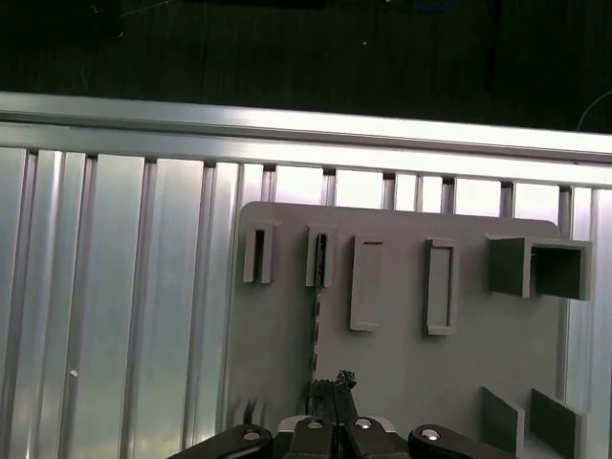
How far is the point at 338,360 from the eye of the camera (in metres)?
0.239

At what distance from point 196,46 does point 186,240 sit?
101.7cm

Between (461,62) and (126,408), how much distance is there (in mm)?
1195

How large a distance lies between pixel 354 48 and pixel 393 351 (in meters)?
1.048

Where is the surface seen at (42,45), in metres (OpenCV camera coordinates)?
(-0.750, -0.541, 1.071)

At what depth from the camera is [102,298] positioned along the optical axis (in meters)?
0.245

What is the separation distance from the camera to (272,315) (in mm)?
240

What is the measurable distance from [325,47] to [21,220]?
1021 millimetres

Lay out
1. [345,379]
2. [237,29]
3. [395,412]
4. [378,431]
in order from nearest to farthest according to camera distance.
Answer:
[378,431] < [345,379] < [395,412] < [237,29]

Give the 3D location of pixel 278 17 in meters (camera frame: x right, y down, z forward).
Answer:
(-0.075, -0.626, 1.085)

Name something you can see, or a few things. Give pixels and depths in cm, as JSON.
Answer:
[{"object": "RAM stick", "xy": [316, 329], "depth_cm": 23.4}]

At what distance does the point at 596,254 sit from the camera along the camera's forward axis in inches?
9.86

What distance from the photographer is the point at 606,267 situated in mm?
250

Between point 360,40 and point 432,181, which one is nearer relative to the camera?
point 432,181

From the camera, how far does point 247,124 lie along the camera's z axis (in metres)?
0.250

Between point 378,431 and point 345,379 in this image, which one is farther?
point 345,379

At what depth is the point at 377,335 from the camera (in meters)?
0.240

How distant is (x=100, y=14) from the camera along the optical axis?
1.072m
